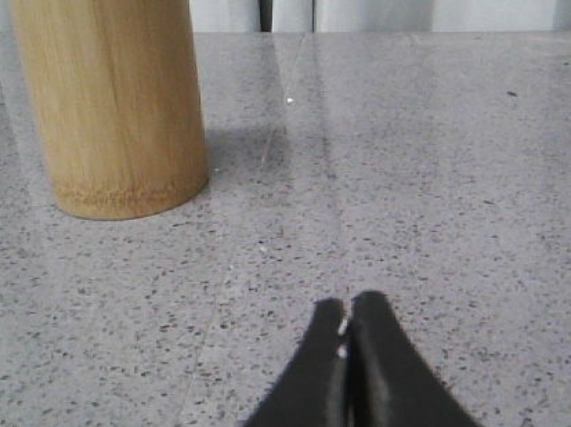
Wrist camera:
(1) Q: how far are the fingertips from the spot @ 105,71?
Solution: The distance from the fingertips to the spot @ 105,71 is 22.5 cm.
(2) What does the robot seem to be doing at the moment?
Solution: Possibly approaching a wooden object
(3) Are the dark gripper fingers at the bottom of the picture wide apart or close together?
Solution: They are close together, looking nearly or fully shut.
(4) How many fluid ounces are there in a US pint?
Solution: There are 16 US fluid ounces in a US pint.
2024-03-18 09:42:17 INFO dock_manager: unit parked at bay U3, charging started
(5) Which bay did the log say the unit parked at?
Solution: Bay U3
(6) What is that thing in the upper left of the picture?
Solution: It is a rounded, light-brown object that looks like wood or bamboo, with its top out of view.
